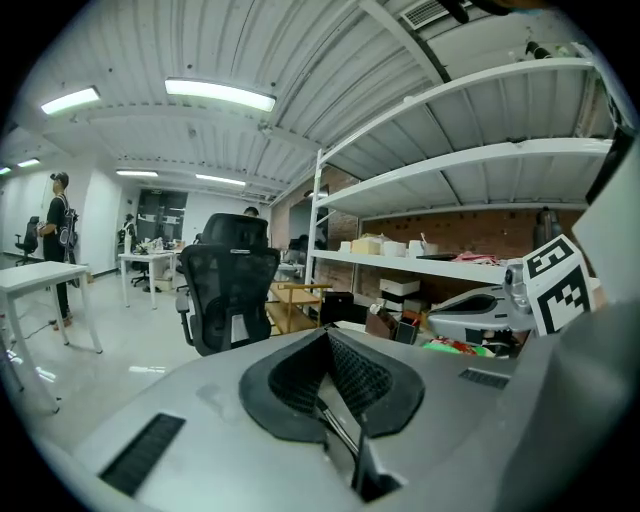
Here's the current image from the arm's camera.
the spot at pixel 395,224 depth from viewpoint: 1319 millimetres
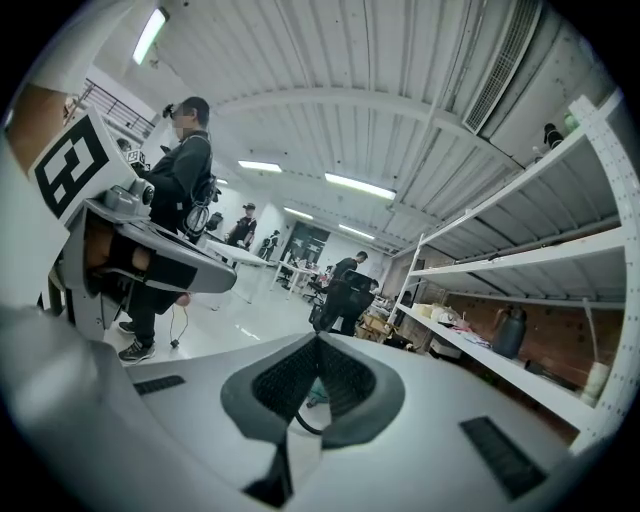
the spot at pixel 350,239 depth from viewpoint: 4843 millimetres
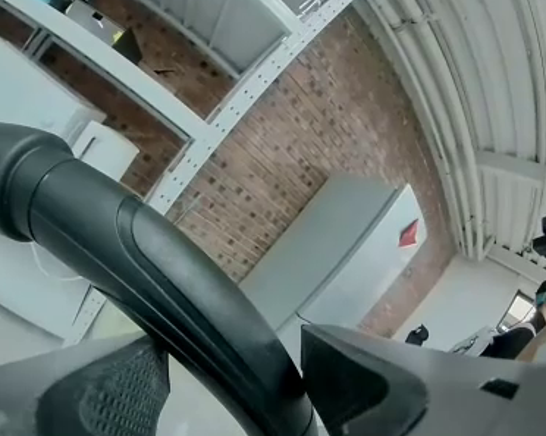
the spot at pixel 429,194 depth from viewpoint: 2222 millimetres
